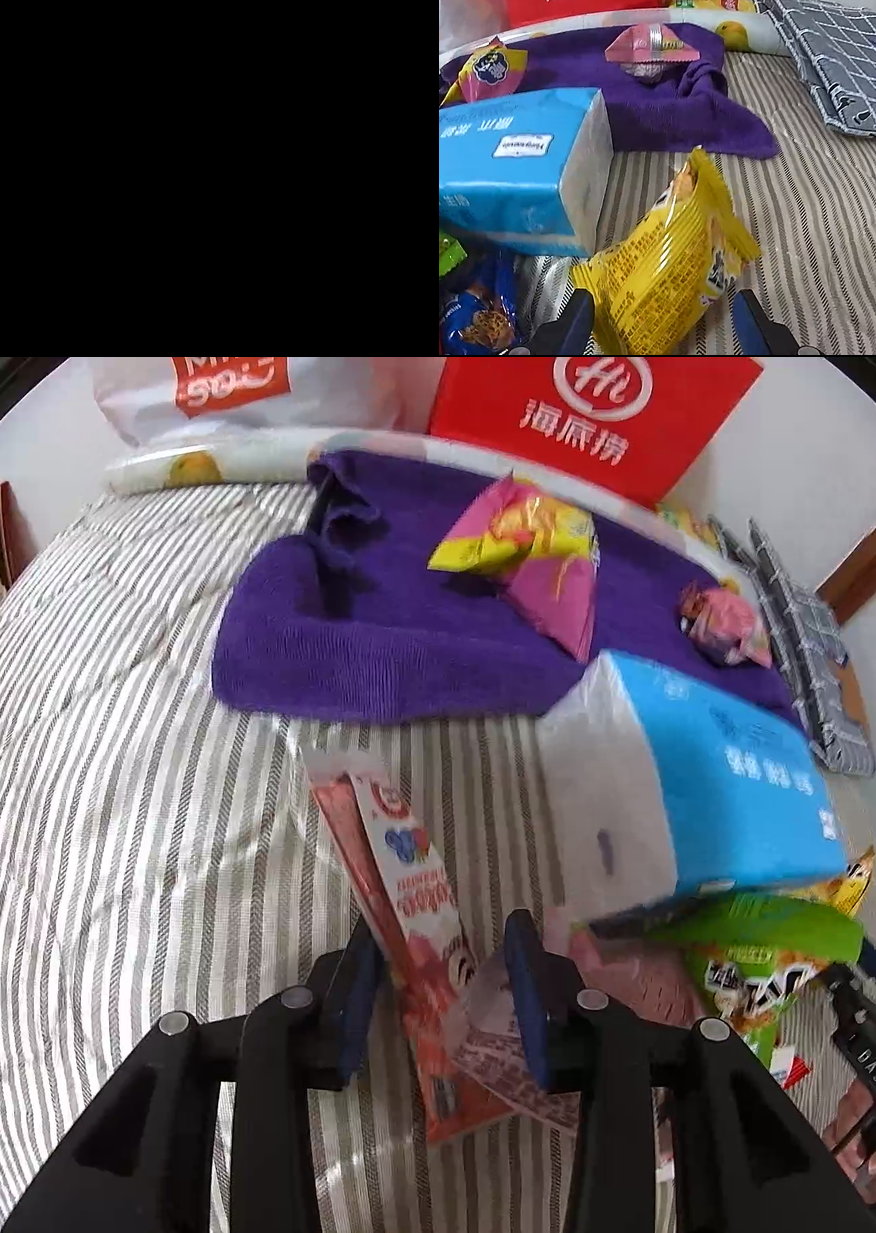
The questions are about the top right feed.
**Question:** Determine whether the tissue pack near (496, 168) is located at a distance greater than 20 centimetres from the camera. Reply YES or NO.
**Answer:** NO

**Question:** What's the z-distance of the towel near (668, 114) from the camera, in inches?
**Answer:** 7.5 inches

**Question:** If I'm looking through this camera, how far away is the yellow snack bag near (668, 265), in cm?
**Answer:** 10.0 centimetres

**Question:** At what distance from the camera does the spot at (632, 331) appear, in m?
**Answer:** 0.096 metres

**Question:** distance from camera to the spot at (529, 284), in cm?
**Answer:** 13.8 centimetres

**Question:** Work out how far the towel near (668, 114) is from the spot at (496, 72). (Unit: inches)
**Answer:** 7.1 inches

